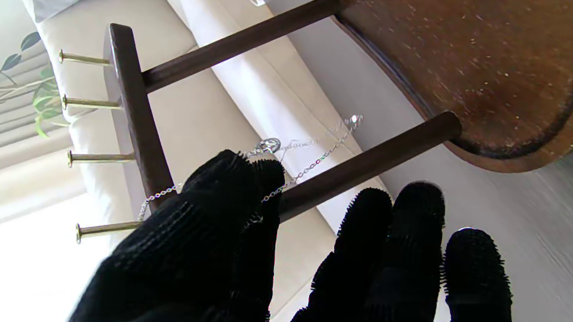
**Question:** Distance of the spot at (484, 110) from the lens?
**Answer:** 5.4 inches

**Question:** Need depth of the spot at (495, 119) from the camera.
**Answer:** 5.3 inches

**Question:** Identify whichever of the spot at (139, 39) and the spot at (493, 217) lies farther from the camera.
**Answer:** the spot at (139, 39)

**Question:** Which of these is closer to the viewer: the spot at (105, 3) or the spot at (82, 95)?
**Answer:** the spot at (82, 95)

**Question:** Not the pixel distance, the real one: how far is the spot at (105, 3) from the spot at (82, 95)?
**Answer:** 7.6 inches

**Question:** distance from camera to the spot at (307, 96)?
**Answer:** 16.7 inches

